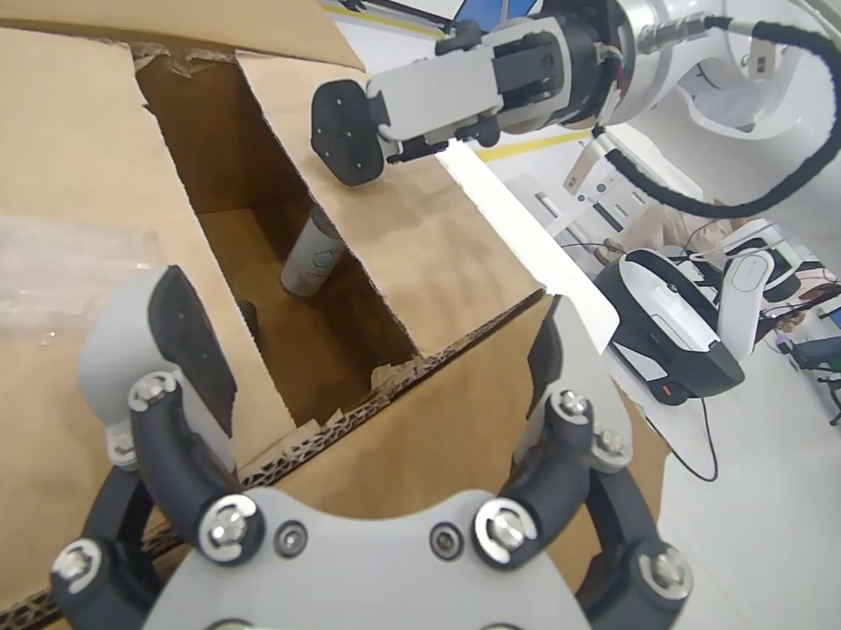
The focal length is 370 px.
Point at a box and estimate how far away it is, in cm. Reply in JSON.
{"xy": [86, 83], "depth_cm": 15.5}
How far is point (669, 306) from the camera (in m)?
1.527
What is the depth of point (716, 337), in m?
1.479
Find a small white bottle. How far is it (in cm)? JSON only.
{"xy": [318, 247], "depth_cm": 28.0}
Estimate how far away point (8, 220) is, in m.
0.112
